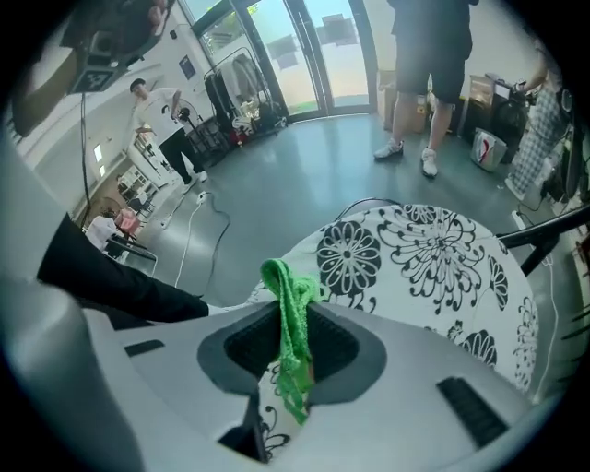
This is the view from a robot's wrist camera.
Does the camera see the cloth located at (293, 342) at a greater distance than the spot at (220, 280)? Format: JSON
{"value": false}
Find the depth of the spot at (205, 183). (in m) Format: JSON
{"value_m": 1.705}
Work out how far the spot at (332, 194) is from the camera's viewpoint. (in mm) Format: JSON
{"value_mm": 846}
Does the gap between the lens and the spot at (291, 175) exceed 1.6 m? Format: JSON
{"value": false}
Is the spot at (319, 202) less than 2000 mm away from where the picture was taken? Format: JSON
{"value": true}
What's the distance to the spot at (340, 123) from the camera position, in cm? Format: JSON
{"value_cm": 158.5}
